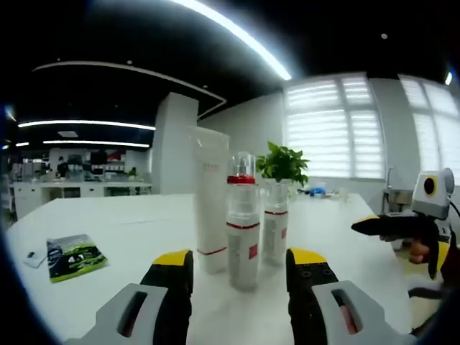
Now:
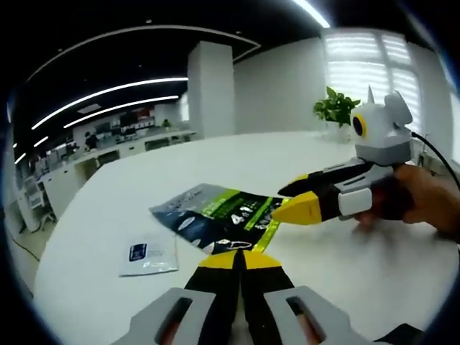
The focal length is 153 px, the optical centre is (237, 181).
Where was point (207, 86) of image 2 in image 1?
[170, 140]
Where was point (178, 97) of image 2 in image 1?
[148, 146]
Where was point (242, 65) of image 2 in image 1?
[207, 121]
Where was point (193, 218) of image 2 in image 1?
[58, 251]
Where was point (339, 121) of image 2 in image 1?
[276, 177]
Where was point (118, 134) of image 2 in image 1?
[88, 170]
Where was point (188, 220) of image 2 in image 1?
[55, 251]
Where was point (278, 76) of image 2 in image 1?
[239, 133]
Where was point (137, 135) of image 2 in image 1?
[104, 177]
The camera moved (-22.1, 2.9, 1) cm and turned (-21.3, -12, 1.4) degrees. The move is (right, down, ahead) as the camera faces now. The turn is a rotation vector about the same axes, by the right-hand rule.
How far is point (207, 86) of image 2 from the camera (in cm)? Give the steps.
Same point in image 1: (170, 140)
Lens distortion: too large to triangulate
Depth ~ 224.2 cm
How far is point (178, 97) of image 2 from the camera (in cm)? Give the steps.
Same point in image 1: (148, 146)
Lens distortion: too large to triangulate
Depth ~ 450.7 cm
